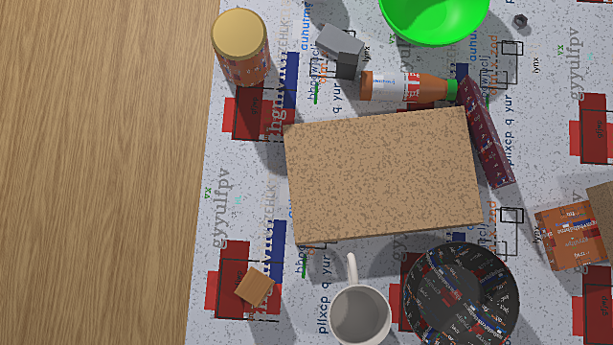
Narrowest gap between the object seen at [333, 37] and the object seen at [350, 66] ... 6 mm
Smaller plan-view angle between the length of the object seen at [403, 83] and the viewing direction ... 88°
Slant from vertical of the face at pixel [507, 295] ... 22°
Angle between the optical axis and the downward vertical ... 11°
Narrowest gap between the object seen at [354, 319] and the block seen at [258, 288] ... 78 mm
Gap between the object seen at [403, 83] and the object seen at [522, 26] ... 134 mm
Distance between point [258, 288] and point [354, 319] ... 142 mm
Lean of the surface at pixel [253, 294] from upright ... 90°
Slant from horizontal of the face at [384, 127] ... 0°
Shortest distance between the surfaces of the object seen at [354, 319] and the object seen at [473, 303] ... 20 mm
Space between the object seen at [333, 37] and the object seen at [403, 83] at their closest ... 20 mm
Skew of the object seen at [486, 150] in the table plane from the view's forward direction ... 19°
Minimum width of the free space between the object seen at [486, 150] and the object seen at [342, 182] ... 5 mm
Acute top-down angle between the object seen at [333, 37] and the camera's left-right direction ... 30°
